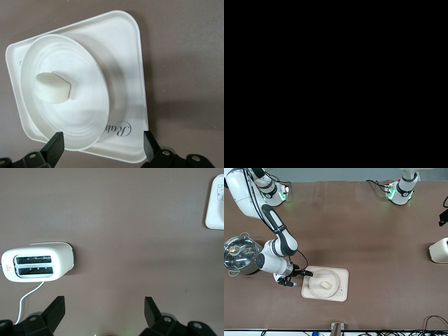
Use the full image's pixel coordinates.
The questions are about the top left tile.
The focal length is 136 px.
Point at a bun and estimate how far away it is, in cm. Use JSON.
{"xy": [53, 87], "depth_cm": 20.9}
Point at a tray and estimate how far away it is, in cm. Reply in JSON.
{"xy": [127, 63], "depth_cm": 18.9}
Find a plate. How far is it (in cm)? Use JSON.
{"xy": [82, 105], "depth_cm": 23.8}
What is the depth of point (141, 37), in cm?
17.8
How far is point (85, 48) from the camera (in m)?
0.201
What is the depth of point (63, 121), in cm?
26.6
